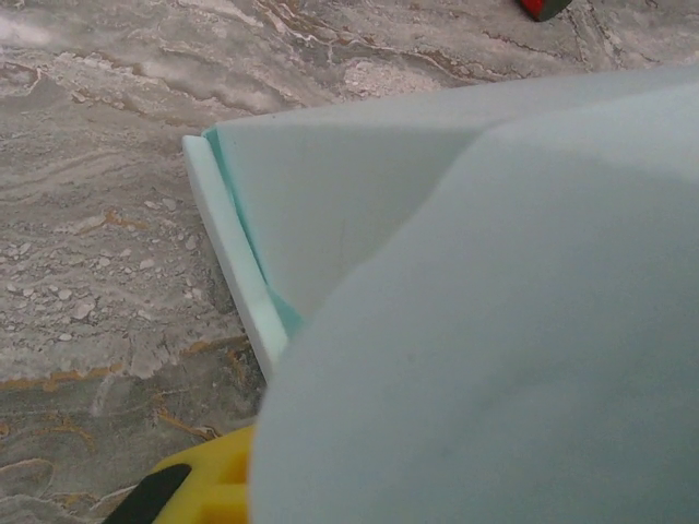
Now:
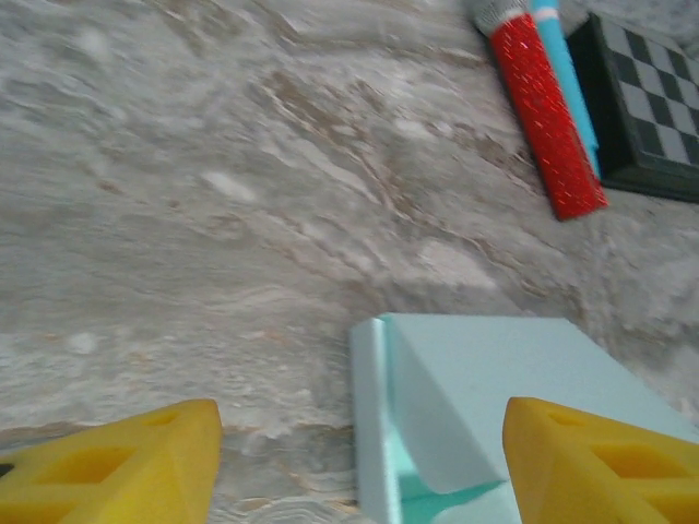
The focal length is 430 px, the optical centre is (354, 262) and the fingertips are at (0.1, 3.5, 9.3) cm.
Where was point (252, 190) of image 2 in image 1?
[45, 29]
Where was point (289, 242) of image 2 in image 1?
[124, 89]
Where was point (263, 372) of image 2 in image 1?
[110, 277]
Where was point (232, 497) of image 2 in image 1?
[80, 497]
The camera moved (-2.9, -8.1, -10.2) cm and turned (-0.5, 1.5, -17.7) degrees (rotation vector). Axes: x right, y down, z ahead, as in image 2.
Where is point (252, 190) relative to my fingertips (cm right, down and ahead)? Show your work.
Match in image 1: (45, 29)
Lens distortion: small
With the camera's turn undone = (45, 29) rotated by (0.5, -1.5, 17.7) degrees = (115, -67)
Shift in y = -67 - 190 = -257 px
Pixels from centre = -67 - 262 = -329 px
Depth = (focal length × move down - pixels from centre × move ahead) / shift = (430 × (-8.1) - (-329) × (-10.2)) / (-257) = (-3483 - 3355.8) / (-257) = -6838.8 / (-257) = 26.6 cm
Right of the camera = (x - centre x) × depth / focal length = (252 - 354) × 26.6 / 430 = -6.3 cm
Down from the camera = (y - centre y) × depth / focal length = (190 - 262) × 26.6 / 430 = -4.5 cm
From the fingertips = (right, down, depth) - fingertips = (-6.3, -4.5, 26.6) - (0.1, 3.5, 9.3) = (-6.4, -8.0, 17.3) cm
Between the fingers? no
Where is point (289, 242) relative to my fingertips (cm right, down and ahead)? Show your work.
Match in image 1: (124, 89)
Lens distortion: small
With the camera's turn undone = (124, 89) rotated by (0.5, -1.5, 17.7) degrees = (174, 18)
Shift in y = 18 - 242 = -224 px
Pixels from centre = 18 - 262 = -244 px
Depth = (focal length × move down - pixels from centre × move ahead) / shift = (430 × (-8.1) - (-244) × (-10.2)) / (-224) = (-3483 - 2488.8) / (-224) = -5971.8 / (-224) = 26.7 cm
Right of the camera = (x - centre x) × depth / focal length = (289 - 354) × 26.7 / 430 = -4.0 cm
Down from the camera = (y - centre y) × depth / focal length = (242 - 262) × 26.7 / 430 = -1.2 cm
From the fingertips = (right, down, depth) - fingertips = (-4.0, -1.2, 26.7) - (0.1, 3.5, 9.3) = (-4.1, -4.7, 17.4) cm
Between the fingers? no
